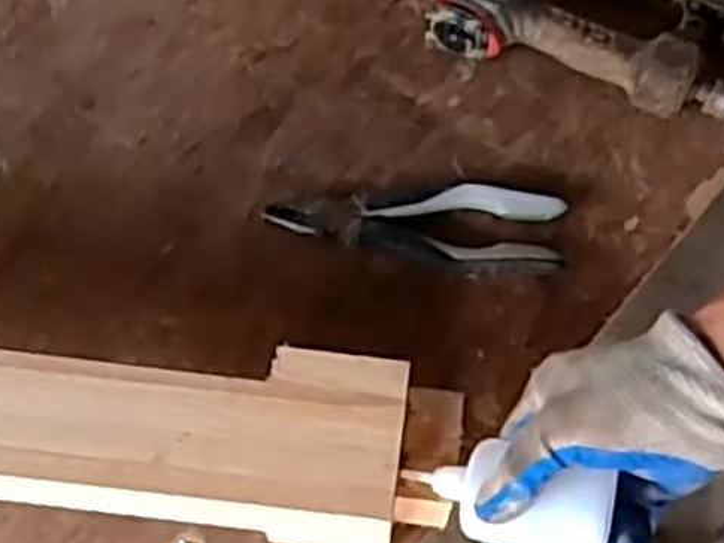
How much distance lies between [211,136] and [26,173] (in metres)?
0.127

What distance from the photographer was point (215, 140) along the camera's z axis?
2.337 feet

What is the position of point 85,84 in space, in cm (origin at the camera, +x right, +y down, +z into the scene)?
(-19.7, -13.6, 73.1)

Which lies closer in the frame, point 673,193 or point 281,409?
point 281,409

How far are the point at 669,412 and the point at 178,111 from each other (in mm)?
431

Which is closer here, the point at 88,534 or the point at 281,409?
the point at 281,409

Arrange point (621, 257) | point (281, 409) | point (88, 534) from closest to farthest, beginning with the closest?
1. point (281, 409)
2. point (88, 534)
3. point (621, 257)

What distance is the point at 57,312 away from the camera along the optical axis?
66.1cm

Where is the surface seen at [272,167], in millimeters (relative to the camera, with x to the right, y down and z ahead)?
(-61, -73, 698)

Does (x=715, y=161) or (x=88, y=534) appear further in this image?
(x=715, y=161)

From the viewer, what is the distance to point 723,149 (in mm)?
698

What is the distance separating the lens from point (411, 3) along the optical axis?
2.463 feet

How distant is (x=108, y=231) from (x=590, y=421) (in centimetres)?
37.4

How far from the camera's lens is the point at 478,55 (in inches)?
27.87

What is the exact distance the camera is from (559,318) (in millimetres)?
648

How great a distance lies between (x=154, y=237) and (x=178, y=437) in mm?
202

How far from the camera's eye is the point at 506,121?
0.711 metres

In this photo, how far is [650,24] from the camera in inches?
28.26

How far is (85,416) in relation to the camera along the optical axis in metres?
0.523

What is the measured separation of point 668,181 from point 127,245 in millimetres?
373

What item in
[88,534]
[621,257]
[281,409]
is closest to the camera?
[281,409]

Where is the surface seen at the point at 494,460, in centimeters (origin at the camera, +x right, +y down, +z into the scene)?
(6.7, 9.3, 49.6)

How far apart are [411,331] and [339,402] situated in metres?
0.125
